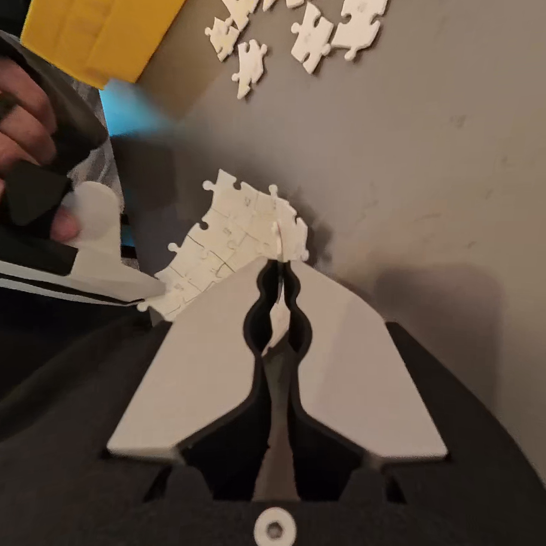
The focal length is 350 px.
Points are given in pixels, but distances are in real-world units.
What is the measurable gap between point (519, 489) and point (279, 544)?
4.2cm

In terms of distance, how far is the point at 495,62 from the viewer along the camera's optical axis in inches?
5.50

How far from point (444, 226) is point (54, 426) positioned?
0.882 ft

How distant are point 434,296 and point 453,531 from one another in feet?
0.362

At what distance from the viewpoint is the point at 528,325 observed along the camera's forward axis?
0.121 metres

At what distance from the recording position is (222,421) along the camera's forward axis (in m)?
0.066

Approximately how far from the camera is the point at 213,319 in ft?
0.311

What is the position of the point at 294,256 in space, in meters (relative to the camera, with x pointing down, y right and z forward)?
(-0.008, 0.012, 0.183)

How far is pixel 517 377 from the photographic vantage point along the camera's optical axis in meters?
0.121

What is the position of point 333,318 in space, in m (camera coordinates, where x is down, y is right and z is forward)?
(0.013, 0.017, 0.095)

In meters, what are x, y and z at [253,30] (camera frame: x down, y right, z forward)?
(-0.169, -0.013, 0.254)

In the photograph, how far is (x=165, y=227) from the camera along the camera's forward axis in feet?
1.045

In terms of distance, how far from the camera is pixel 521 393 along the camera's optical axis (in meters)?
0.120

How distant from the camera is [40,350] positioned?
0.278 m

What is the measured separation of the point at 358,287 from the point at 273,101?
139 mm

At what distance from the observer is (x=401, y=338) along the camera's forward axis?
0.088m
